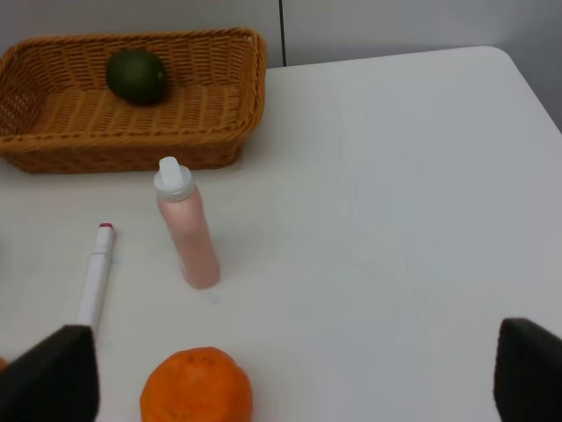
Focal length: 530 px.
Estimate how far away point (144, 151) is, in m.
0.513
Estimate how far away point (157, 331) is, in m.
0.427
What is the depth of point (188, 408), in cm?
33.1
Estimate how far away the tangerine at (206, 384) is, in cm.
34.8
